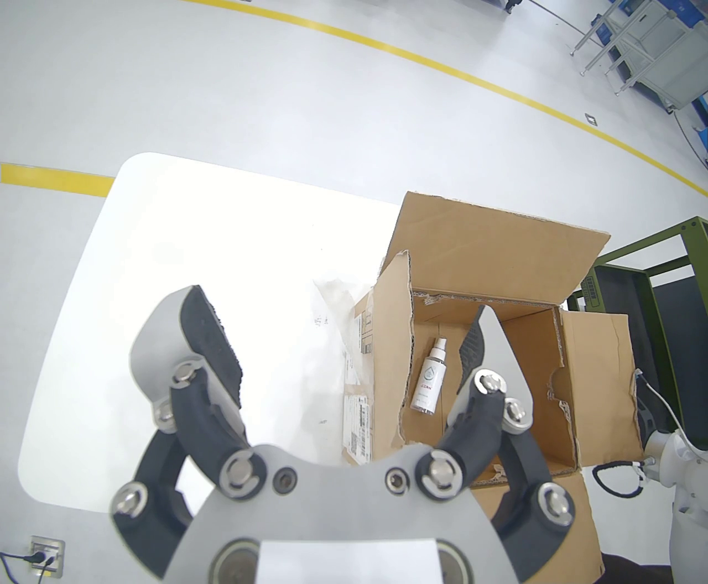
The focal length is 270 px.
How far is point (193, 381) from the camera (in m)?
0.080
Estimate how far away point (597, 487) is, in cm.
116.2
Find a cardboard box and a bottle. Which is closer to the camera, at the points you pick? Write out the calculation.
Cardboard box: at (453, 256), depth ~ 32.4 cm
Bottle: at (428, 386), depth ~ 45.1 cm
Depths: 32.4 < 45.1
Closer to the camera: cardboard box
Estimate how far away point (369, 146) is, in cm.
143.9
